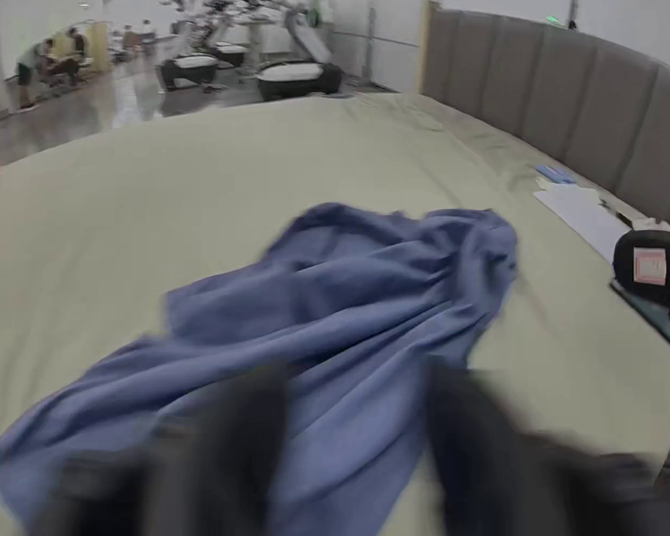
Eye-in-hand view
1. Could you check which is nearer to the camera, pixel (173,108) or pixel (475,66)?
pixel (475,66)
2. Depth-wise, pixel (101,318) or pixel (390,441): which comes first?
pixel (390,441)
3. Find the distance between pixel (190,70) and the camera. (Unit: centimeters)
277.2
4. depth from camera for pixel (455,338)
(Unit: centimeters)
25.9
